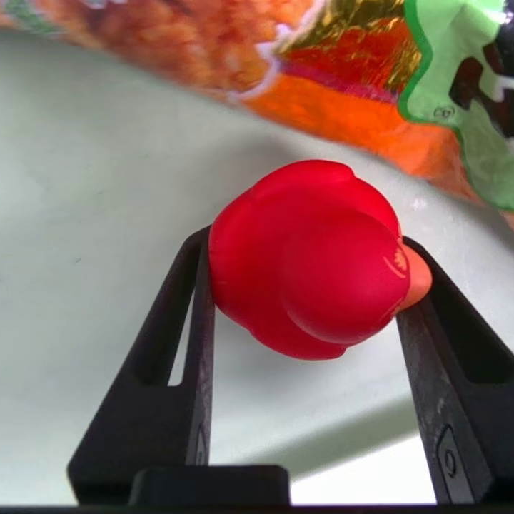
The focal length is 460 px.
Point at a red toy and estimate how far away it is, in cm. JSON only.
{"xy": [316, 272], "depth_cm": 10.0}
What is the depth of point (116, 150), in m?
0.14
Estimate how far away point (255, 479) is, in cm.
6.3
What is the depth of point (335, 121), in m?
0.10
